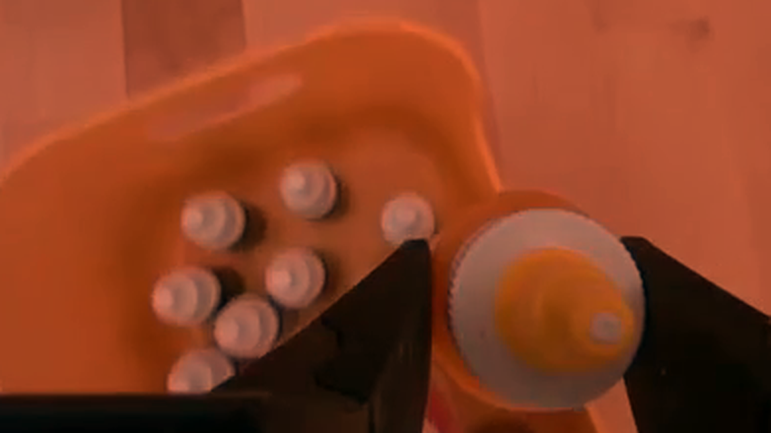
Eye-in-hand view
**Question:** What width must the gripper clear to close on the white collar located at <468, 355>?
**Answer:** 2.6 cm.

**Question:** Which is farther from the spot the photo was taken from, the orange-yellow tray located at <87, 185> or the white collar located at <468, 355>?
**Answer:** The orange-yellow tray.

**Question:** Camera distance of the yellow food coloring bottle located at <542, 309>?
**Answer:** 8.0 cm.

